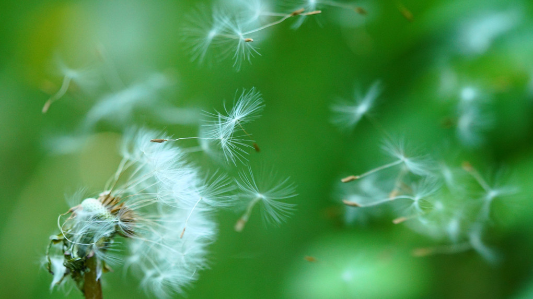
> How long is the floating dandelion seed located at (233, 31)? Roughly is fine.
20 mm.
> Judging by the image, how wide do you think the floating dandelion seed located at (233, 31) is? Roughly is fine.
9 mm.
